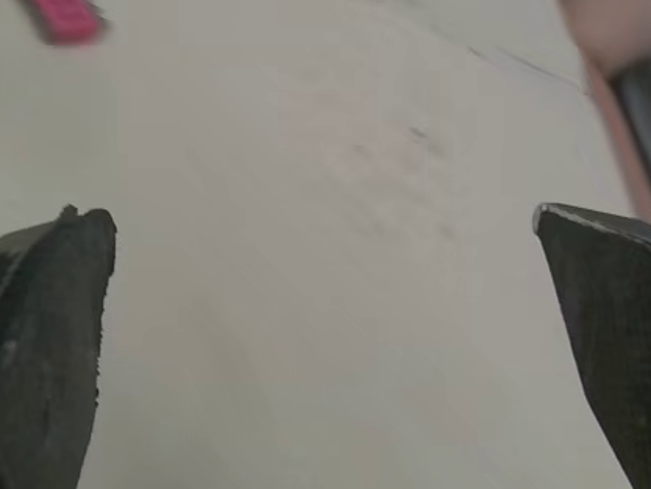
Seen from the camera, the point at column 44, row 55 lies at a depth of 21.0 cm.
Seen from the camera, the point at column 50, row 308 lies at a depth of 6.8 cm.
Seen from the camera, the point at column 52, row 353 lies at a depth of 6.8 cm.
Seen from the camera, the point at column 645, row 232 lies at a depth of 7.7 cm.
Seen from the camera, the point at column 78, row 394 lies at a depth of 7.8 cm.
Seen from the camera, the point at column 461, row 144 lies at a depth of 31.6 cm.
